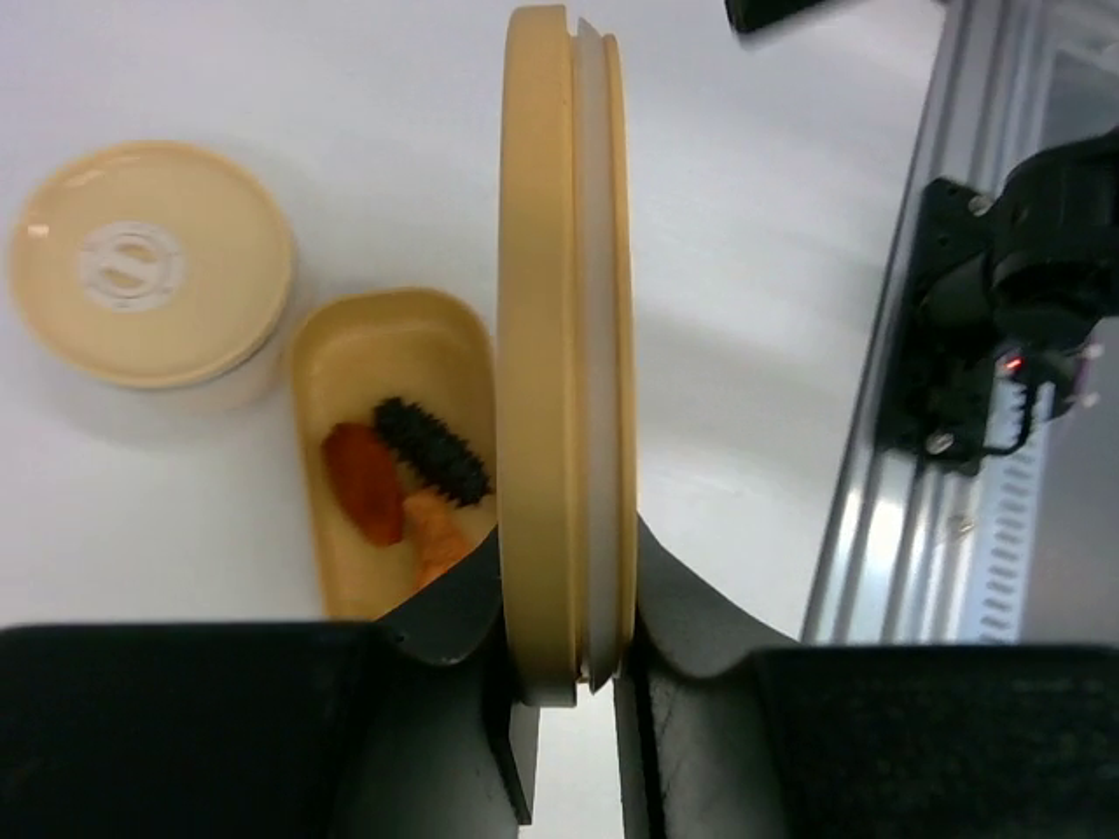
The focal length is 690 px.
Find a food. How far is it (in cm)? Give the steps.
Position in the image: (359, 462)
Opposite edges: (345, 423), (386, 546)
Size in the image = √((386 - 345)² + (546 - 423)²) = 130 px
Physical size ≈ 6.6 cm
Depth = focal length · physical size / size in the image = 690 · 6.6 / 130 = 35.0 cm
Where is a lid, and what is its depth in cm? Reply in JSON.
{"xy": [152, 249], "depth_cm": 30.0}
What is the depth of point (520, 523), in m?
0.08
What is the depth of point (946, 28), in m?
0.50
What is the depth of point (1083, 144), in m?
0.33
